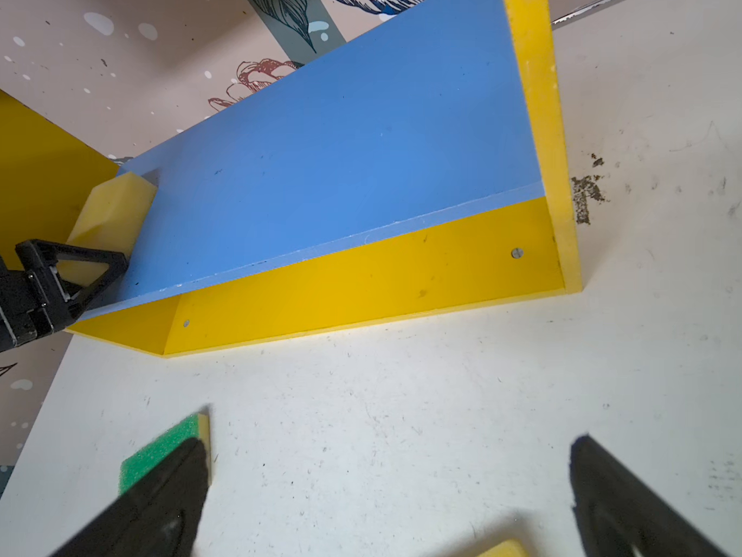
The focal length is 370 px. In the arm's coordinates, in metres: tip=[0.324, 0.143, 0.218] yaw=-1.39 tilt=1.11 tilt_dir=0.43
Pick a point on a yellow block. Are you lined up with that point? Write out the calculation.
Yellow block: at (507, 555)
Spot straight below the gripper: (523, 482)
Gap right in the picture ≈ -0.014 m
Gap up in the picture ≈ -0.035 m
Picture right, in the arm's axes = (cos(yaw), sin(yaw)) = (cos(-1.39), sin(-1.39)) = (0.180, -0.984)
Picture up, in the arm's axes = (-sin(yaw), cos(yaw)) = (0.984, 0.180)
Move = gap right * picture right + gap up * picture up = -0.014 * (0.180, -0.984) + (-0.035) * (0.984, 0.180) = (-0.037, 0.007) m
Target = tip + move = (0.324, 0.143) + (-0.037, 0.007) = (0.287, 0.150) m
Length of the move = sqrt((-0.037)^2 + 0.007^2) = 0.038 m
Lined up (within 0.02 m)? 0.038 >= 0.02, so no
